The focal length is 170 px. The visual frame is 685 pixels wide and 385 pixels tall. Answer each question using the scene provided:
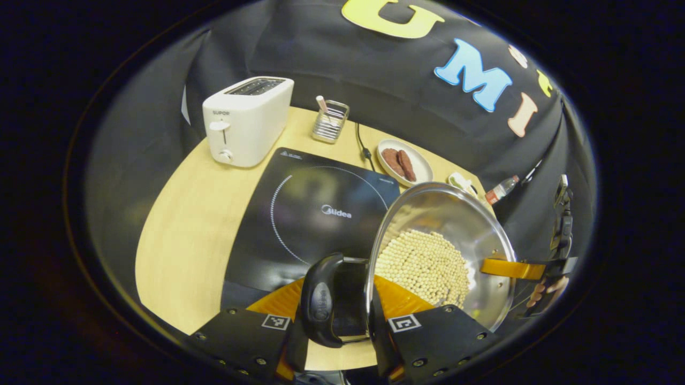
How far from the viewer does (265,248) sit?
0.584 feet

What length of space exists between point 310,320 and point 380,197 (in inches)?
9.54

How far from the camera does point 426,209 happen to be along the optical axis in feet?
0.743

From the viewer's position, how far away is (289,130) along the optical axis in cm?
36.5

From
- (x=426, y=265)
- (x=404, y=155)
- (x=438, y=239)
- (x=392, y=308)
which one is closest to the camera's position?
(x=392, y=308)

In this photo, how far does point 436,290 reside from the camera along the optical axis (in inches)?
6.99

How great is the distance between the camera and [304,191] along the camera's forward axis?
246 mm

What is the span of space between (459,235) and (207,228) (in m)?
0.406

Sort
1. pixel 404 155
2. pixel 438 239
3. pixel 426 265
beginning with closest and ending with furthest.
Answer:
pixel 426 265
pixel 438 239
pixel 404 155

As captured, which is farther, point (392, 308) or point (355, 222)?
point (355, 222)

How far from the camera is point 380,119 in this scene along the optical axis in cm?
47.9

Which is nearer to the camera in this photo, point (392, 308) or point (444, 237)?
point (392, 308)

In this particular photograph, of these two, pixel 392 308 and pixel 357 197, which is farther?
pixel 357 197

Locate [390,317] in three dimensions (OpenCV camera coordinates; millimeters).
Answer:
(27, 77, 68)

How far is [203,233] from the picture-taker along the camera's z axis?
179mm

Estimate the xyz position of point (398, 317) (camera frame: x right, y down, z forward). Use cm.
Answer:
(3.0, 7.3, 6.4)

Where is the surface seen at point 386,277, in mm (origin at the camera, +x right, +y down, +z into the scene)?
(53, 109, 175)

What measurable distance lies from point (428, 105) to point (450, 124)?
12.4 cm

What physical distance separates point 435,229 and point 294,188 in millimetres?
232

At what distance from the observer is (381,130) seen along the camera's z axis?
51.6 cm

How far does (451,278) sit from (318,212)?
24.2 centimetres

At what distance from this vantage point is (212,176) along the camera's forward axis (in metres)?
0.237

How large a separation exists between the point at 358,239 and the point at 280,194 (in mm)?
128
